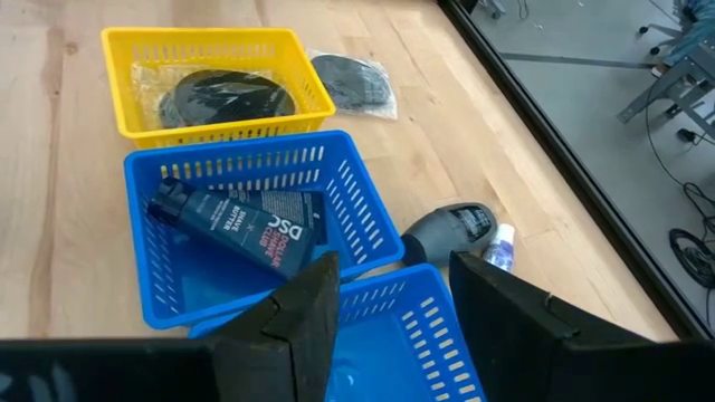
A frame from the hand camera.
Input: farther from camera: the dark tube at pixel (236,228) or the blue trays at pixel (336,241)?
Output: The blue trays
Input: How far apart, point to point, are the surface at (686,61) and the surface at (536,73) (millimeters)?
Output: 768 mm
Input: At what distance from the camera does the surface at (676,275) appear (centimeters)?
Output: 169.1 cm
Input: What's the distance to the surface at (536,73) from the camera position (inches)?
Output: 93.9 in
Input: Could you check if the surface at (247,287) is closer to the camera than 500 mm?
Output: Yes
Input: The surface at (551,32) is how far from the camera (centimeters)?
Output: 281.0 cm
